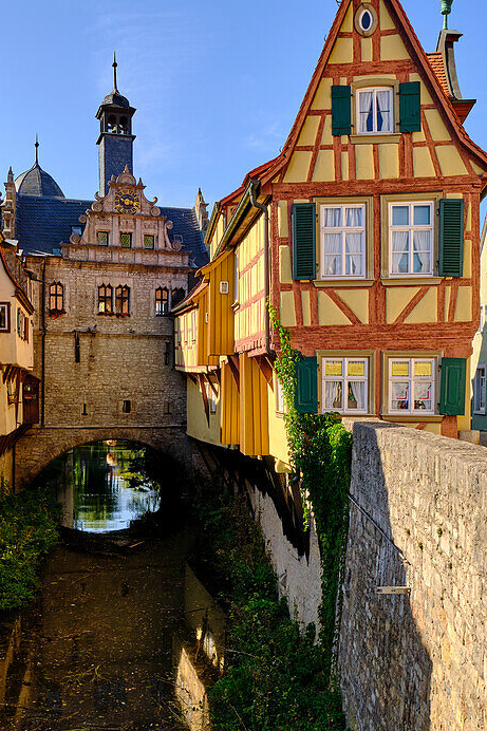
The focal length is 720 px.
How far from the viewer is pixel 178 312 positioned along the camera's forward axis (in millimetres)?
25821

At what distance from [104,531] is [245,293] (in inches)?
477

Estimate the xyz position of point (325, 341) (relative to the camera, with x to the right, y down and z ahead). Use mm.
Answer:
(1358, -388, 12057)

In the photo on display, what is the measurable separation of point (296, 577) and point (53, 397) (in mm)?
15036

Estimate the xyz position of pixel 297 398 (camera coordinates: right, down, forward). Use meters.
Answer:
(0.88, 0.55, 11.92)

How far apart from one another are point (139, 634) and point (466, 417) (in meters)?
7.81

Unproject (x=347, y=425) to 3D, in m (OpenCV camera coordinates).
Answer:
(1.57, 0.91, 11.08)

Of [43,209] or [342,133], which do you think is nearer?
[342,133]

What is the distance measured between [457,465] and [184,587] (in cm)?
1401

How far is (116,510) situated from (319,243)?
18.4 m

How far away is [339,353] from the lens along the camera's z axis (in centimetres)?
1206

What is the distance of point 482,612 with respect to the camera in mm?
4345

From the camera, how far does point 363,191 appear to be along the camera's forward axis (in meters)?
12.0

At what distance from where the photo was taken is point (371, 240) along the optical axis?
12.0 meters

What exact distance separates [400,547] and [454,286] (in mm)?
6384

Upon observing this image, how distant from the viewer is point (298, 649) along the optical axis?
11415 millimetres

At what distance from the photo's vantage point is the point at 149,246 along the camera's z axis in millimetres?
27065

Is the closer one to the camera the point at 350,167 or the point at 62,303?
the point at 350,167

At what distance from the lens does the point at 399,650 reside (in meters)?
6.48

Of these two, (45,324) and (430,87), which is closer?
(430,87)

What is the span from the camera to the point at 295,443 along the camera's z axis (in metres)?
11.8
